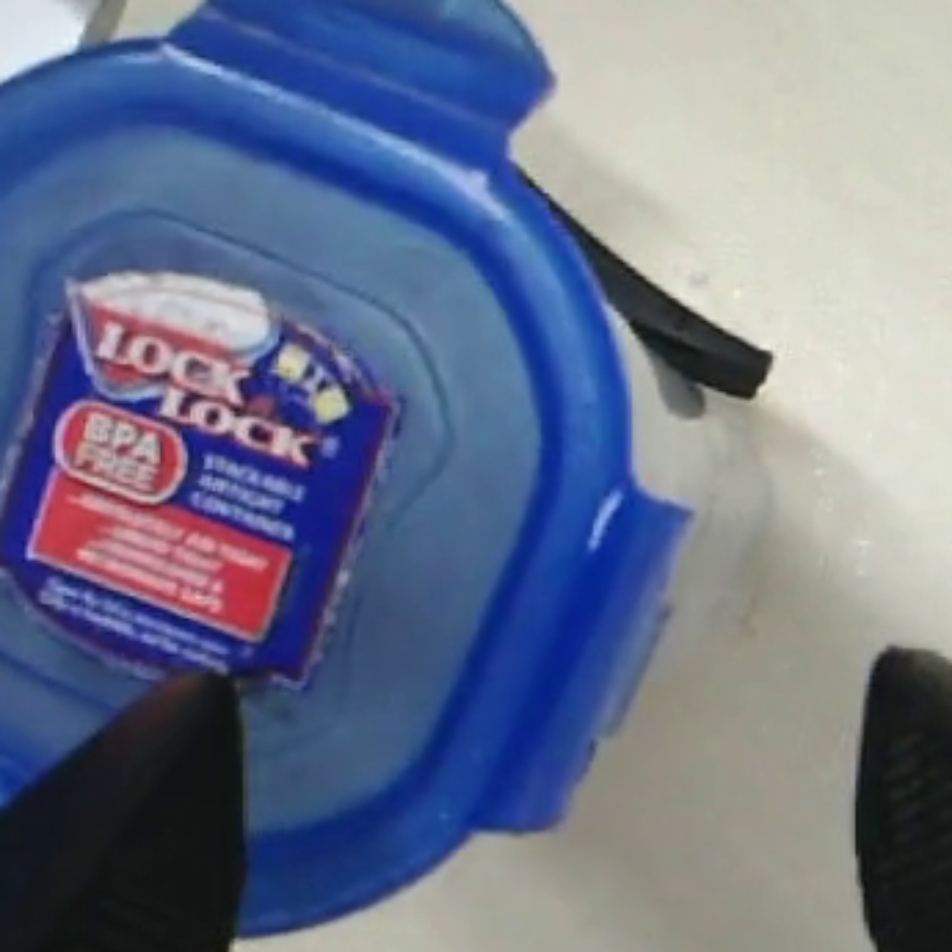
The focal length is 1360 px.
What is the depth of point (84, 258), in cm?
14.2
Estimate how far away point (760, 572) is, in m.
0.292
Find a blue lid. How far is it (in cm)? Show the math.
Location: (208, 360)
Edges: (83, 55), (342, 910)
Size in pixels = √((342 - 83)² + (910 - 55)²) = 893 px
Real size ≈ 9.1 cm
Depth = focal length · real size / size in pixels = 1360 · 9.1 / 893 = 13.9 cm
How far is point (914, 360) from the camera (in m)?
0.288
